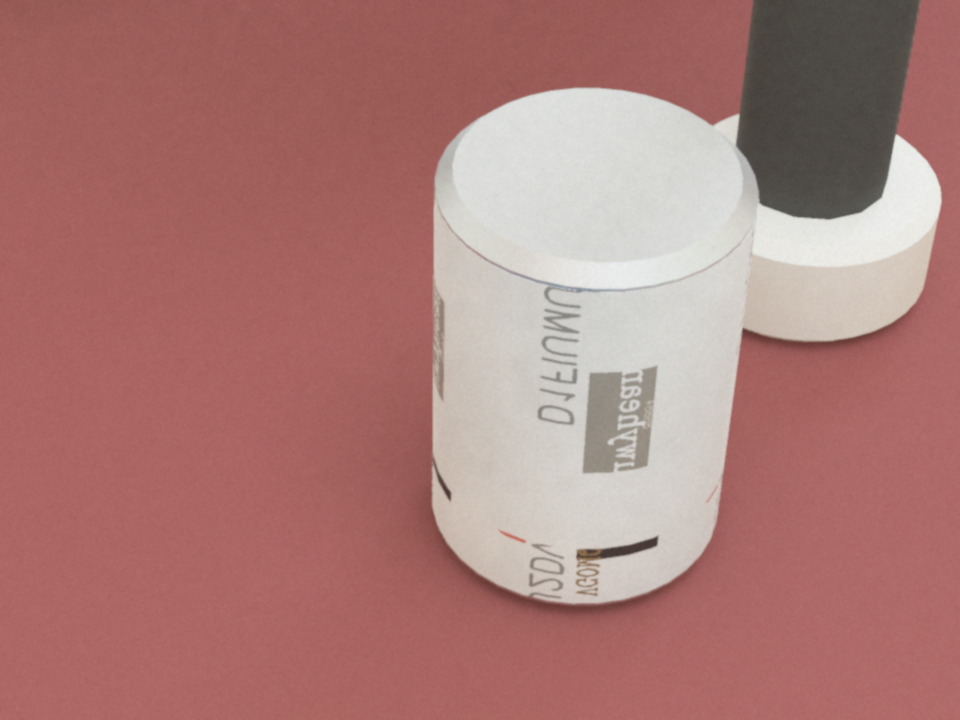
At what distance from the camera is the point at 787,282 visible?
1.950ft

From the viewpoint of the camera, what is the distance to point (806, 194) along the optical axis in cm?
59.3

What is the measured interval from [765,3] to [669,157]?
9.5 centimetres

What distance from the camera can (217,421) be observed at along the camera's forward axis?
22.96 inches

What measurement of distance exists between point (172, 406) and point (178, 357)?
20mm

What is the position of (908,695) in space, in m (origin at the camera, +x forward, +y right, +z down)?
(0.517, 0.103, 0.081)

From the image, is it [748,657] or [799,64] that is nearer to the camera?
[748,657]

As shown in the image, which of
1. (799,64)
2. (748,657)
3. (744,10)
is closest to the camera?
(748,657)

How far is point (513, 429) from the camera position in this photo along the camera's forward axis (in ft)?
1.630

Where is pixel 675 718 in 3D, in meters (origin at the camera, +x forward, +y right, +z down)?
(0.510, 0.046, 0.085)

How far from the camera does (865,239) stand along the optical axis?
1.942 ft

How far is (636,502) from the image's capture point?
20.04 inches

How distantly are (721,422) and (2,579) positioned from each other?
7.24 inches

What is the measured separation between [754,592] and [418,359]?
12.2 cm

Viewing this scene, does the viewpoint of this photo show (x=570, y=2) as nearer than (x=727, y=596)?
No

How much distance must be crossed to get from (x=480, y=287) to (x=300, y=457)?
116 millimetres

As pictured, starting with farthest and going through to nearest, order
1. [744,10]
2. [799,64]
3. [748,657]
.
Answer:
[744,10]
[799,64]
[748,657]

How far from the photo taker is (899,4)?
55.6 cm

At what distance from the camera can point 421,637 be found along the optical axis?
1.729ft

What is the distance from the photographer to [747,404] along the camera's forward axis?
1.944ft

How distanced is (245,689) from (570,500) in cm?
9.0

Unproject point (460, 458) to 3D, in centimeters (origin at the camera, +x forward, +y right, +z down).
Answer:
(51.8, -0.5, 2.4)

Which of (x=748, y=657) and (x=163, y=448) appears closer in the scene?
(x=748, y=657)
